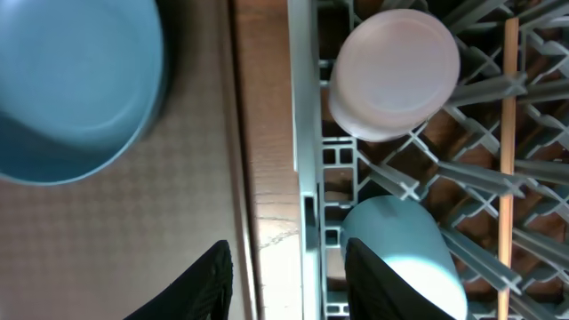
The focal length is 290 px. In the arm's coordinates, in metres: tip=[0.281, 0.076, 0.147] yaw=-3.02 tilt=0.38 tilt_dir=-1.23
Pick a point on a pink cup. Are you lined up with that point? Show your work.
Pink cup: at (396, 76)
Where the gripper would land: (298, 186)
Offset right in the picture ≈ 0.050 m
Offset up in the picture ≈ 0.072 m
Picture right, in the arm's axes = (cos(yaw), sin(yaw)) = (cos(-3.02), sin(-3.02)) = (-0.993, -0.121)
Picture up, in the arm's axes = (-sin(yaw), cos(yaw)) = (0.121, -0.993)
Move = offset right * picture right + offset up * picture up = 0.050 * (-0.993, -0.121) + 0.072 * (0.121, -0.993) = (-0.041, -0.078) m
New position = tip + move = (0.281, 0.076) + (-0.041, -0.078) = (0.240, -0.002) m
Length of the move = sqrt((-0.041)^2 + (-0.078)^2) = 0.088 m
Lined up (within 0.02 m)? 0.088 >= 0.02, so no
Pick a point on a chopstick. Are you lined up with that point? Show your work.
Chopstick: at (509, 133)
Where the gripper would land: (298, 186)
Offset right in the picture ≈ 0.156 m
Offset up in the picture ≈ 0.047 m
Picture right, in the arm's axes = (cos(yaw), sin(yaw)) = (cos(-3.02), sin(-3.02)) = (-0.993, -0.121)
Picture up, in the arm's axes = (-sin(yaw), cos(yaw)) = (0.121, -0.993)
Move = offset right * picture right + offset up * picture up = 0.156 * (-0.993, -0.121) + 0.047 * (0.121, -0.993) = (-0.149, -0.066) m
New position = tip + move = (0.281, 0.076) + (-0.149, -0.066) = (0.132, 0.010) m
Length of the move = sqrt((-0.149)^2 + (-0.066)^2) = 0.163 m
Lined up (within 0.02 m)? 0.163 >= 0.02, so no
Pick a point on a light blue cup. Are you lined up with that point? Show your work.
Light blue cup: at (404, 249)
Where the gripper would land: (298, 186)
Offset right in the picture ≈ 0.064 m
Offset up in the picture ≈ -0.020 m
Picture right, in the arm's axes = (cos(yaw), sin(yaw)) = (cos(-3.02), sin(-3.02)) = (-0.993, -0.121)
Picture up, in the arm's axes = (-sin(yaw), cos(yaw)) = (0.121, -0.993)
Move = offset right * picture right + offset up * picture up = 0.064 * (-0.993, -0.121) + (-0.020) * (0.121, -0.993) = (-0.066, 0.012) m
New position = tip + move = (0.281, 0.076) + (-0.066, 0.012) = (0.215, 0.088) m
Length of the move = sqrt((-0.066)^2 + 0.012^2) = 0.067 m
Lined up (within 0.02 m)? 0.067 >= 0.02, so no
